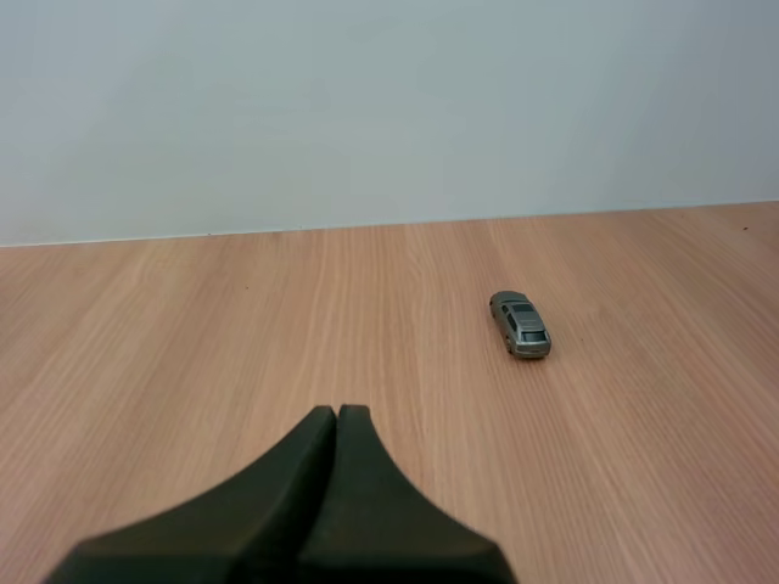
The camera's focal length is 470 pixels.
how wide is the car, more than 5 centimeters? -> No
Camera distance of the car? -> About 31 centimeters
